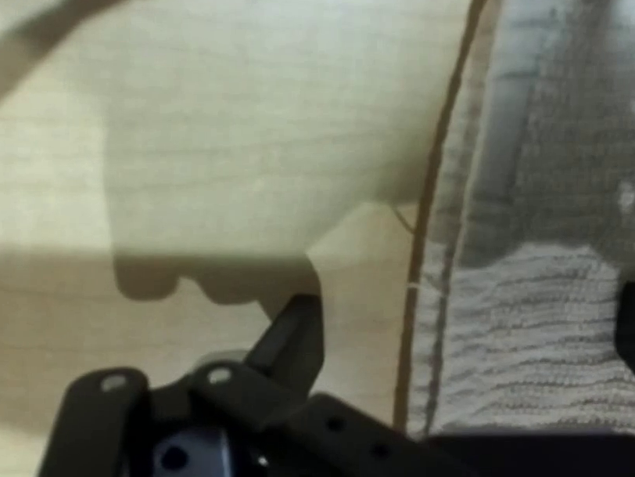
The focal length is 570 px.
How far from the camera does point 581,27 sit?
0.136 metres

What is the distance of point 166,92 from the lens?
134 millimetres

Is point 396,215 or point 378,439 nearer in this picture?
point 378,439

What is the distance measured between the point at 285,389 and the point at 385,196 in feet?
0.197

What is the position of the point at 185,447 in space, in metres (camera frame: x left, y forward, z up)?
(0.026, 0.113, -0.041)

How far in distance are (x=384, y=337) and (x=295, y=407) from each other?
0.064 m

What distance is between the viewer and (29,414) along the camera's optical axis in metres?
0.151

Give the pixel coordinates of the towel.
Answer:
[558, 358]

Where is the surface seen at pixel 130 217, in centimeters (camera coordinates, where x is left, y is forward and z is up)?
(4.4, 14.1, 0.5)

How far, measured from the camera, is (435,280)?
5.86 inches

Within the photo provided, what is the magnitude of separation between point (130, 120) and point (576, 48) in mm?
108

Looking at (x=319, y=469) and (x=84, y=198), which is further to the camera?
(x=84, y=198)

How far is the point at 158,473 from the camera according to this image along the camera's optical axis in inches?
3.47

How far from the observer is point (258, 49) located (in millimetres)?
134

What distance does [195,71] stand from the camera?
0.438 ft

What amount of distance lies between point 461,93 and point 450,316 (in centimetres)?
5.8

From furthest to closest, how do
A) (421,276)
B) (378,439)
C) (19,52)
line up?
(421,276) → (19,52) → (378,439)

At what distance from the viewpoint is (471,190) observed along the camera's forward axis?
0.142m
